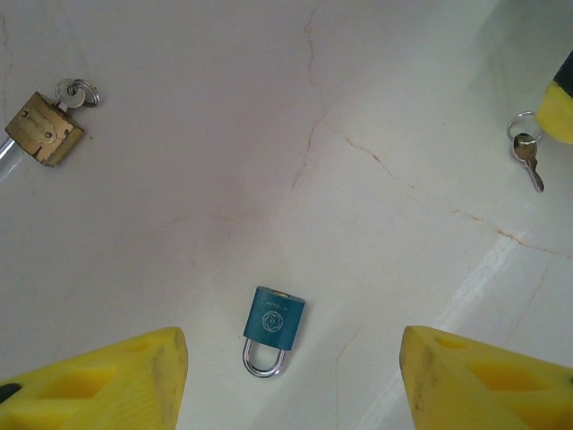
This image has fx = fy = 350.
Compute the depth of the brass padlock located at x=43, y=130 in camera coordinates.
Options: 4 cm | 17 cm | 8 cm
17 cm
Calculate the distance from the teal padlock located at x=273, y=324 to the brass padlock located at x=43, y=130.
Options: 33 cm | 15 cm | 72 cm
15 cm
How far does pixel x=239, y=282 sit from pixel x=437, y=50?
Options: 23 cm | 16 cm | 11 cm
16 cm
